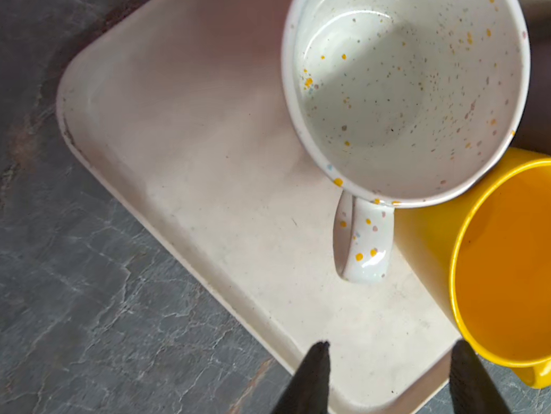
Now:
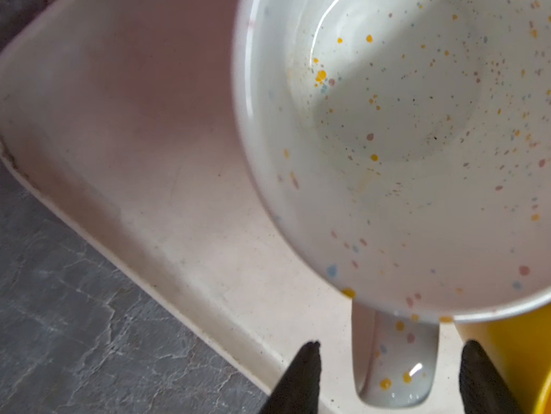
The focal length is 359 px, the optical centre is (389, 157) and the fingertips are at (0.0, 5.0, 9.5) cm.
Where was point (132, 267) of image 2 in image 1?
[155, 228]
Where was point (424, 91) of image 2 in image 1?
[383, 95]
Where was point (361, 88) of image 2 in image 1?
[337, 91]
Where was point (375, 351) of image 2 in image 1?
[352, 236]
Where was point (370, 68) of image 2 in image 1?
[344, 78]
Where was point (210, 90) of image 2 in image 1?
[224, 91]
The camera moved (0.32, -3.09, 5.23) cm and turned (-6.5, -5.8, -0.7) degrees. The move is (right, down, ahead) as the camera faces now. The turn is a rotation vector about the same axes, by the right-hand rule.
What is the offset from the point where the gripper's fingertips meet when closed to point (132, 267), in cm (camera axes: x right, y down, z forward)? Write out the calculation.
Same point in image 1: (155, 228)
Lens distortion: small
Without the rotation = (155, 228) rotated by (6.5, 5.8, 0.7) degrees = (206, 181)
Shift in y = 181 - 267 = -86 px
Pixels from centre = 181 - 157 = 24 px
Depth = (focal length * move down - pixels from centre * move ahead) / shift = (359 * (-3.09) - 24 * 5.23) / (-86) = (-1109.31 - 125.52) / (-86) = -1234.83 / (-86) = 14.4 cm
Right of the camera ≈ -10.3 cm
Down from the camera ≈ 4.1 cm
Offset = (right, down, depth) - fingertips = (-10.3, 4.1, 14.4) - (0.0, 5.0, 9.5) = (-10.3, -0.9, 4.9) cm
If I closed now, would that point be between the fingertips? no
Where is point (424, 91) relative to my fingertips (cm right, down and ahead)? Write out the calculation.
Same point in image 1: (383, 95)
Lens distortion: small
Without the rotation = (383, 95) rotated by (6.5, 5.8, 0.7) degrees = (421, 52)
Shift in y = 52 - 91 = -39 px
Pixels from centre = 52 - 157 = -105 px
Depth = (focal length * move down - pixels from centre * move ahead) / shift = (359 * (-3.09) - (-105) * 5.23) / (-39) = (-1109.31 - (-549.15)) / (-39) = -560.16 / (-39) = 14.4 cm
Right of the camera = (x - centre x) * depth / focal length = (424 - 389) * 14.4 / 359 = 1.4 cm
Down from the camera = (y - centre y) * depth / focal length = (91 - 157) * 14.4 / 359 = -2.6 cm
Offset = (right, down, depth) - fingertips = (1.4, -2.6, 14.4) - (0.0, 5.0, 9.5) = (1.4, -7.6, 4.9) cm
If I closed now, would that point be between the fingertips? no
